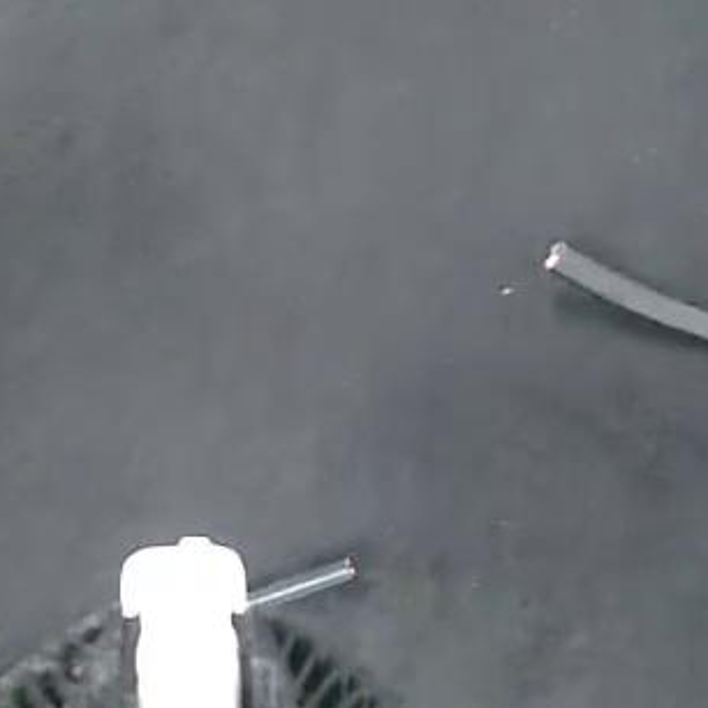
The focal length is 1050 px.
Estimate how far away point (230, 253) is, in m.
0.20
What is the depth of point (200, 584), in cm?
12.9
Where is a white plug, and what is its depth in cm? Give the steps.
Position in the image: (183, 588)
Endpoints: (137, 680), (239, 680)
Size in the image = 239 − 137 = 102 px
Real size ≈ 1.2 cm
Distance = focal length × real size ÷ size in the image = 1050 × 1.2 ÷ 102 = 12.4 cm
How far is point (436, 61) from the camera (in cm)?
19.5
